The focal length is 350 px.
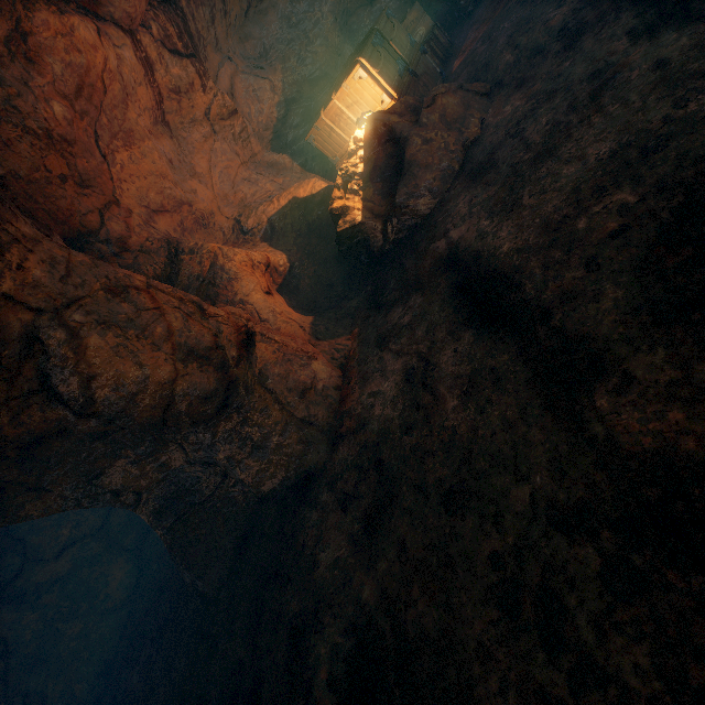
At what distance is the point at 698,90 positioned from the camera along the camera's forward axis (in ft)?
8.75

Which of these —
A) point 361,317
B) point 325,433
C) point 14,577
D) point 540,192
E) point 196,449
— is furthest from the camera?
point 14,577

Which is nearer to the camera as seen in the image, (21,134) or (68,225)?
(21,134)

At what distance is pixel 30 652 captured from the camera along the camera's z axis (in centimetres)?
720

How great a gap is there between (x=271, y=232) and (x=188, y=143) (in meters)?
2.41

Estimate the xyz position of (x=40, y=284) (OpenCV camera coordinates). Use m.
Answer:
(-2.84, -0.62, 3.21)

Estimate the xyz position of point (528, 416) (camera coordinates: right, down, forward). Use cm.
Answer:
(132, 49, 266)

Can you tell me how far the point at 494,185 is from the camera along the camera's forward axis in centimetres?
435

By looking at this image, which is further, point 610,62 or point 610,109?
point 610,62

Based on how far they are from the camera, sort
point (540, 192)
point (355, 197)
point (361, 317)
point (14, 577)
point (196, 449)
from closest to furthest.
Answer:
point (540, 192)
point (196, 449)
point (361, 317)
point (355, 197)
point (14, 577)

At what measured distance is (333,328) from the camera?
18.4 ft

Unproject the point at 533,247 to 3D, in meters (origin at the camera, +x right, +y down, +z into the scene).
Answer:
(1.69, -0.98, 3.29)

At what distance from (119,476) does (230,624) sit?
249 centimetres

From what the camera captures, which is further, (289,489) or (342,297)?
(342,297)

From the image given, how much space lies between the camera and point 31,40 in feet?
12.6

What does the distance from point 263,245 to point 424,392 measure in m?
5.21

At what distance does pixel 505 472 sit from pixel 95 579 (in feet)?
35.0

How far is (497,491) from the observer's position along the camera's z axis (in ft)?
8.52

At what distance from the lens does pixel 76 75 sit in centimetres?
437

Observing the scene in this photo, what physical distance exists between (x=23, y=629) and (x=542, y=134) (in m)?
12.7

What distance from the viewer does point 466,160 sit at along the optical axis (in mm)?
5340

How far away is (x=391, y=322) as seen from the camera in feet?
15.6

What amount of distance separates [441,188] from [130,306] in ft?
14.7
